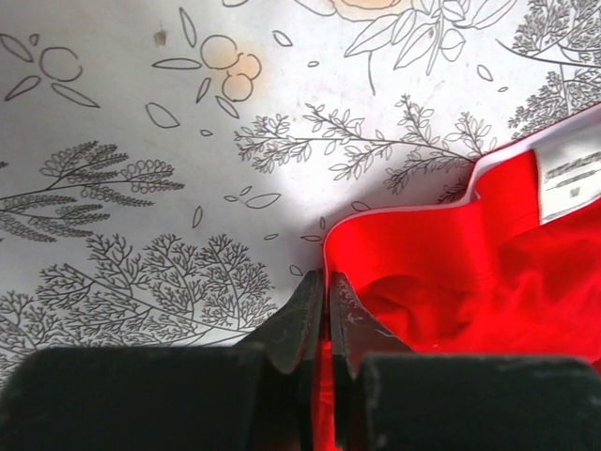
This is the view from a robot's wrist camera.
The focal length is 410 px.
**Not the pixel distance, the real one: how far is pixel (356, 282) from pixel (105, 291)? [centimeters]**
8.5

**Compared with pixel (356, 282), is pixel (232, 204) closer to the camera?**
Yep

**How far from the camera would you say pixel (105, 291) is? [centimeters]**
13.0

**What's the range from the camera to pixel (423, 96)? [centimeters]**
13.1

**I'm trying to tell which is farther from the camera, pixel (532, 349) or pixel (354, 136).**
pixel (532, 349)

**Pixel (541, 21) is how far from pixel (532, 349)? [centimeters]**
16.6

